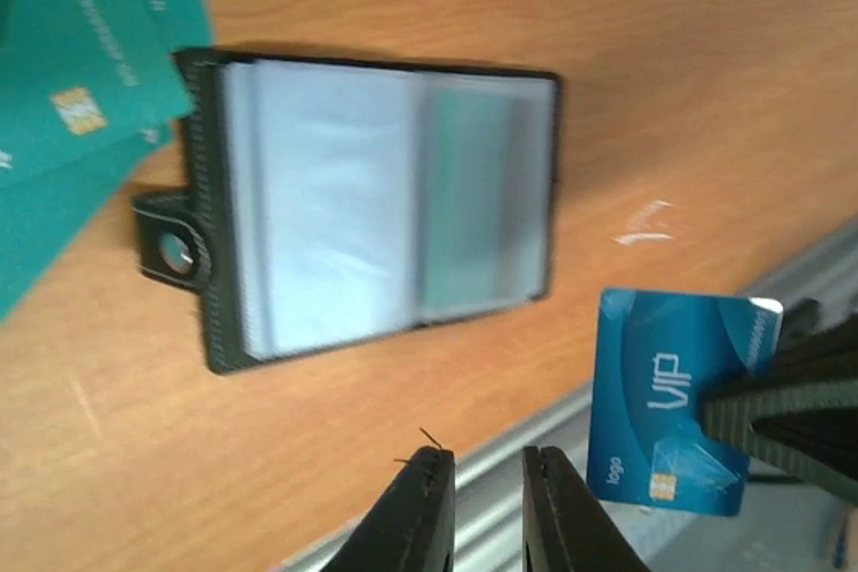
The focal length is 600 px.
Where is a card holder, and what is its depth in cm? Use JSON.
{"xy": [365, 201], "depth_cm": 21.0}
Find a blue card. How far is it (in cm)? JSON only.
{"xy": [668, 347], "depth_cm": 18.8}
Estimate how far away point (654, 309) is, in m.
0.185
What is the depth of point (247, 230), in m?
0.189
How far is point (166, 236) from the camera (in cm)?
17.6
